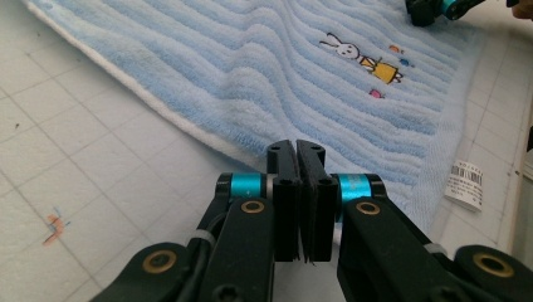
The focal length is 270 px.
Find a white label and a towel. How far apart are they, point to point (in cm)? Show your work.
White label: pixel (463, 191), depth ~ 14.1 cm
Towel: pixel (262, 72), depth ~ 15.0 cm
Difference in the image plane ~ 12.3 cm
Depth difference = 15.0 - 14.1 = 0.9 cm
Total distance = sqrt(difference in the image plane**2 + depth difference**2) = sqrt(12.3**2 + 0.9**2) = 12.3 cm
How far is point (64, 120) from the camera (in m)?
0.124
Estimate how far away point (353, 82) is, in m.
0.176
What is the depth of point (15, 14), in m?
0.159
